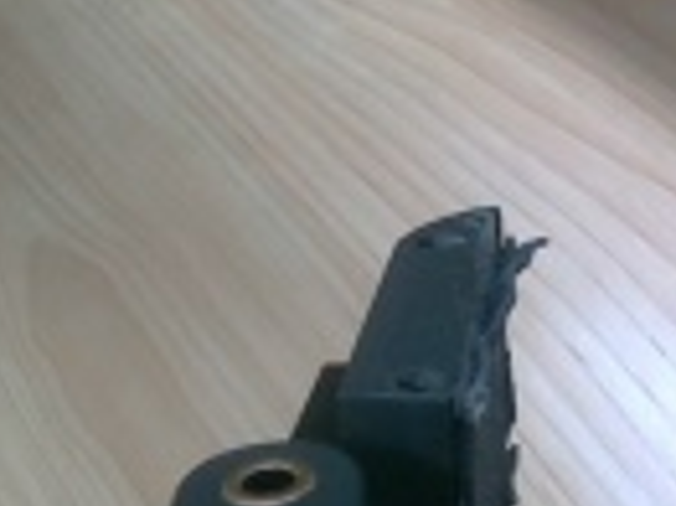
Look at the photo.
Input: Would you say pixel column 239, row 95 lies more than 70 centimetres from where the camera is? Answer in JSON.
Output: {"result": false}
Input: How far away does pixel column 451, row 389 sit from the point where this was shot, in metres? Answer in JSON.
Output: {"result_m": 0.07}
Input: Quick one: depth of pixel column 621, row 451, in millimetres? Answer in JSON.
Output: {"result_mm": 222}
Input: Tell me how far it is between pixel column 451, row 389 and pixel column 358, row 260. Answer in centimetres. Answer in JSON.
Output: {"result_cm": 20}
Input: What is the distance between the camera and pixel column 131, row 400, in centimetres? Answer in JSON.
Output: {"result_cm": 27}
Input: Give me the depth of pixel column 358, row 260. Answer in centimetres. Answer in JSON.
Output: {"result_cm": 28}
